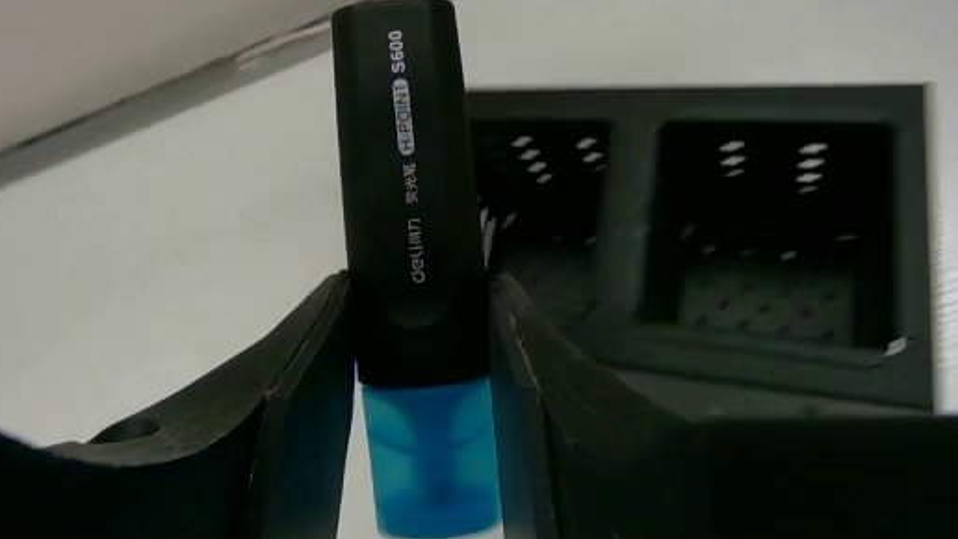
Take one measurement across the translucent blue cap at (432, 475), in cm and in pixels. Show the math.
Physical size ~ 2.6 cm
Endpoints: (426, 389), (438, 537)
Size in pixels = sqrt((438 - 426)**2 + (537 - 389)**2) = 148 px
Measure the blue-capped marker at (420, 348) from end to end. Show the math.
Physical size ~ 10.0 cm
Endpoints: (397, 0), (434, 538)
Size in pixels = sqrt((434 - 397)**2 + (538 - 0)**2) = 539 px
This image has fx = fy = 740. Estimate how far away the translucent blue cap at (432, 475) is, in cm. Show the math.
Depth = focal length * physical size / size in pixels = 740 * 2.6 / 148 = 13.0 cm
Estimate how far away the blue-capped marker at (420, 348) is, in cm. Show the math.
Depth = focal length * physical size / size in pixels = 740 * 10.0 / 539 = 13.7 cm
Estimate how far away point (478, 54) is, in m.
0.472
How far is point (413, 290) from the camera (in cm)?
13.4
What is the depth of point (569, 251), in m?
0.375
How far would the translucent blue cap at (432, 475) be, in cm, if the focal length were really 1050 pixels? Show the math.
Depth = focal length * physical size / size in pixels = 1050 * 2.6 / 148 = 18.4 cm
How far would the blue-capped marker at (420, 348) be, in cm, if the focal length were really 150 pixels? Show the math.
Depth = focal length * physical size / size in pixels = 150 * 10.0 / 539 = 2.8 cm
